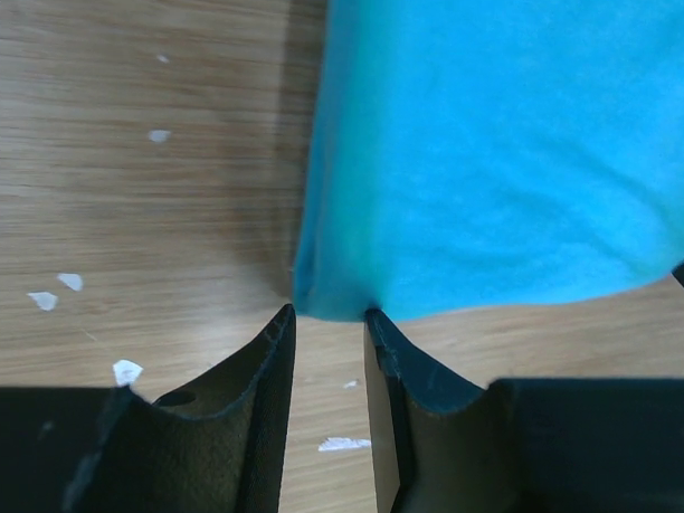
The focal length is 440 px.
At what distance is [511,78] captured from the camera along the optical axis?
0.12 meters

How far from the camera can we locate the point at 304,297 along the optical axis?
0.15m

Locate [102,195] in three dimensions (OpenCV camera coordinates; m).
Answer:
(-0.061, -0.016, 0.112)

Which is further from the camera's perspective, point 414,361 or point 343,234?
point 343,234

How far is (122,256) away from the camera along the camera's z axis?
0.12 metres

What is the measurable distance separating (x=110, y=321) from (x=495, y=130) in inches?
5.10

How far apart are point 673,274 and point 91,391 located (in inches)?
9.68

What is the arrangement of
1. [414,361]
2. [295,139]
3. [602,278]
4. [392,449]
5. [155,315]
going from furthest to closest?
[602,278]
[155,315]
[295,139]
[414,361]
[392,449]

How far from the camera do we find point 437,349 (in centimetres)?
20.1

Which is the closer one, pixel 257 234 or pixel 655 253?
pixel 257 234

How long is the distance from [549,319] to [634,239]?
6.1 centimetres

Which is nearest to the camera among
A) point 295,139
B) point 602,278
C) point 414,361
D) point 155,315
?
point 414,361

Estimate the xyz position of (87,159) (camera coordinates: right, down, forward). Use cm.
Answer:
(-6.2, -2.4, 10.6)

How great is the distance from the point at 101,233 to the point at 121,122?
3.2 centimetres

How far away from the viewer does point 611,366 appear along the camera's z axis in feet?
0.90

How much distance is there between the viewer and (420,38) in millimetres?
103

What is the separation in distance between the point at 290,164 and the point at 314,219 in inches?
0.70

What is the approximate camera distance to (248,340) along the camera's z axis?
0.16 m

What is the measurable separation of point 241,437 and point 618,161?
14.4 cm

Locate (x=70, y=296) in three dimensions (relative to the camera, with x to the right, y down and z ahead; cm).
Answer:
(-7.9, 1.2, 12.7)

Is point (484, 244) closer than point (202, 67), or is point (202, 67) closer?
point (202, 67)

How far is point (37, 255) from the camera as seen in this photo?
0.12 m

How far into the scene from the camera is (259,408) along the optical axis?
0.07 metres
